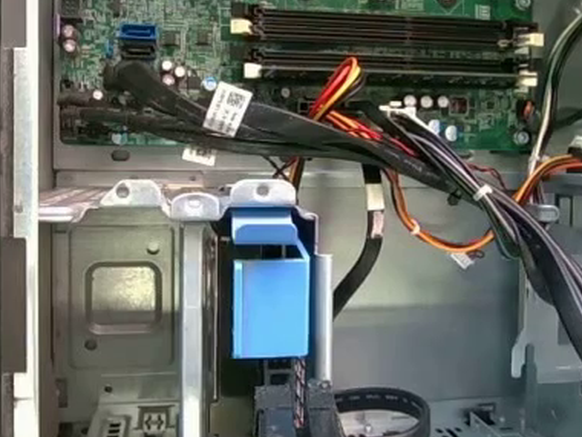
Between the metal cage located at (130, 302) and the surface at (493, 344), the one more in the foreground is the metal cage located at (130, 302).
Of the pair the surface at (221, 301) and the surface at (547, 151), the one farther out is the surface at (547, 151).
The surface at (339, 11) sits 301 millimeters from the camera.
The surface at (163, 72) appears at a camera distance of 285 millimeters.
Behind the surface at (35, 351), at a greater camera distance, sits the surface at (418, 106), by 164 millimeters.
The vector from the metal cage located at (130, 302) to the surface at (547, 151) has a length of 240 millimeters.
